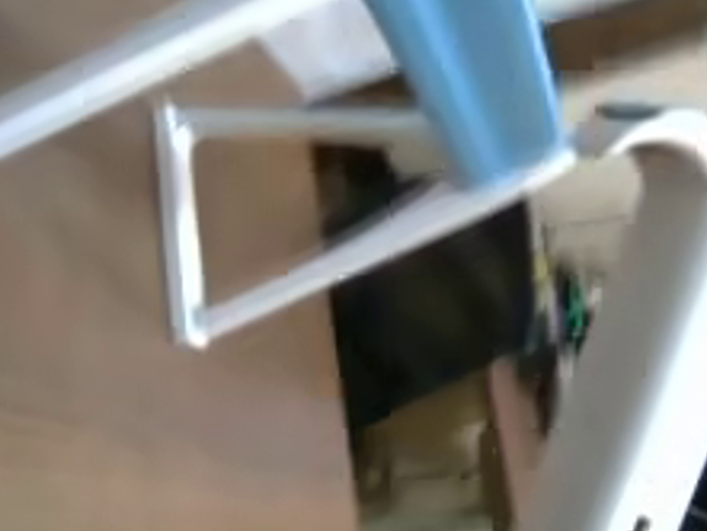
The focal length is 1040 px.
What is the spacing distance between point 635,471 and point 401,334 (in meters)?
1.108

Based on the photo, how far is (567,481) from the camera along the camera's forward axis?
18.8 cm

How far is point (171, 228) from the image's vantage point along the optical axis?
0.724m

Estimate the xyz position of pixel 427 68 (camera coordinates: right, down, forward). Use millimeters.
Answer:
(36, -91, 492)

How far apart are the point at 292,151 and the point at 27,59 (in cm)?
48.4

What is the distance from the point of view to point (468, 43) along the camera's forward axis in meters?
0.488

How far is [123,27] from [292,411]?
0.350m

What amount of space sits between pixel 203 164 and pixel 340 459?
1.148 feet

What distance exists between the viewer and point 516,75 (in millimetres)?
533

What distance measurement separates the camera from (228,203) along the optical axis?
0.860 metres

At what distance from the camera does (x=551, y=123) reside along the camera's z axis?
609 mm

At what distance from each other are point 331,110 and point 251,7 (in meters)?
0.305

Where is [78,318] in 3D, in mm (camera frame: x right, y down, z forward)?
(-149, 30, 592)

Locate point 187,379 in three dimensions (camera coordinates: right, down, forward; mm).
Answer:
(-110, 78, 713)

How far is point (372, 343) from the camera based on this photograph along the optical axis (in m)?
1.293

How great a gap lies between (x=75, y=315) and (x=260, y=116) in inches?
8.60

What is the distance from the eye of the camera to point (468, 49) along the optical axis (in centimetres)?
49.1

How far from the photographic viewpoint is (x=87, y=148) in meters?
0.648
